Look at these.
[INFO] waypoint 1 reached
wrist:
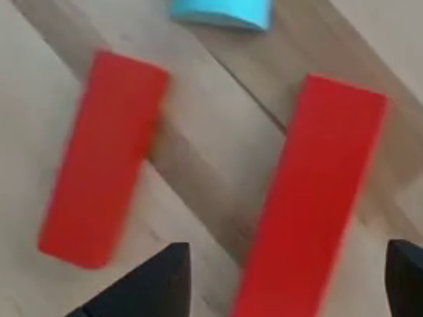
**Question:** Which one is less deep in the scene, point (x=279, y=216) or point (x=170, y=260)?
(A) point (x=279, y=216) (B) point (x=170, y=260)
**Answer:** (B)

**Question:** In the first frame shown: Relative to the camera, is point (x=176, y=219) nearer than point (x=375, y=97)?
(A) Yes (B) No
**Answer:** (B)

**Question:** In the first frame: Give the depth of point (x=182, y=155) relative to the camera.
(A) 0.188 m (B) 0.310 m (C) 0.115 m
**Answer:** (A)

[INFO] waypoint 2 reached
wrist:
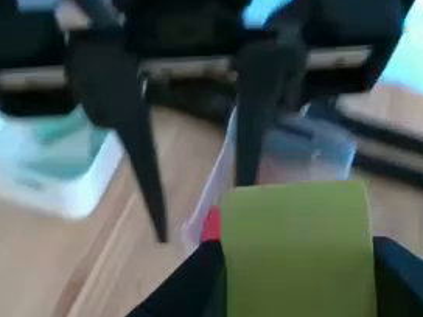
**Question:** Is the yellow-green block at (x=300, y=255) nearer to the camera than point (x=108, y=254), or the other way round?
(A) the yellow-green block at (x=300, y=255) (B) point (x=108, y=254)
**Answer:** (A)

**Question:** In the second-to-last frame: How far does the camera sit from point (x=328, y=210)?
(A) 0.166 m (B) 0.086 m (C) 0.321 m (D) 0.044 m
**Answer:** (A)

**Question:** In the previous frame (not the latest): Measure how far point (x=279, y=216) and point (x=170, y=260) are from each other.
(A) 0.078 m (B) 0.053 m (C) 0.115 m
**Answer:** (A)

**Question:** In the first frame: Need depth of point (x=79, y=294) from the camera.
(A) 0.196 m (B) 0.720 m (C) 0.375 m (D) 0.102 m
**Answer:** (A)

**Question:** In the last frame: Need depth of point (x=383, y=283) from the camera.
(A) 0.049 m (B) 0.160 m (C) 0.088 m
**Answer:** (C)

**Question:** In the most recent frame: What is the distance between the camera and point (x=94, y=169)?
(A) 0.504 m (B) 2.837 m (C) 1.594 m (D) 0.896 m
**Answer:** (A)

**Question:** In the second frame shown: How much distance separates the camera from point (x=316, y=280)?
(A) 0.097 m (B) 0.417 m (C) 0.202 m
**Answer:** (A)

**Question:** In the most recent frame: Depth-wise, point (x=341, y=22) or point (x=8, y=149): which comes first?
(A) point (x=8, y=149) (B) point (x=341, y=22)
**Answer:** (B)

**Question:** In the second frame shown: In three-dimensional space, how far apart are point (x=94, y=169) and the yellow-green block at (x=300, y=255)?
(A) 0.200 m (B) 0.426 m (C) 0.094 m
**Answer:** (B)

